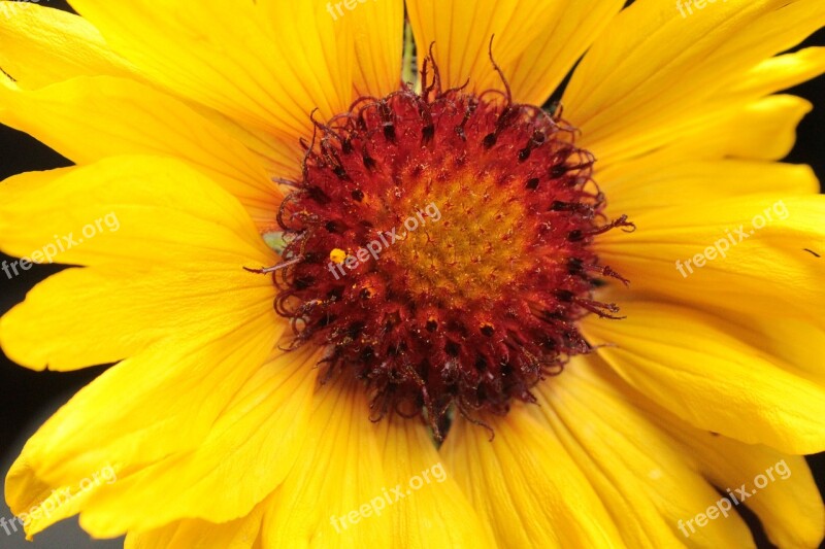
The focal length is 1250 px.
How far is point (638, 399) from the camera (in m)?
0.105
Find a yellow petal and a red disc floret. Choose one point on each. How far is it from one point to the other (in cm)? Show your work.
Yellow petal: pixel (219, 456), depth ≈ 8.7 cm
Red disc floret: pixel (452, 256), depth ≈ 9.4 cm
Difference across the image ≈ 2.2 cm
Depth difference = 9.4 - 8.7 = 0.7 cm
Total distance = √(difference across the image² + depth difference²) = √(2.2² + 0.7²) = 2.3 cm
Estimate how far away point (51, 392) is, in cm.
11.4
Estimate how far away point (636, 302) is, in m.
0.107
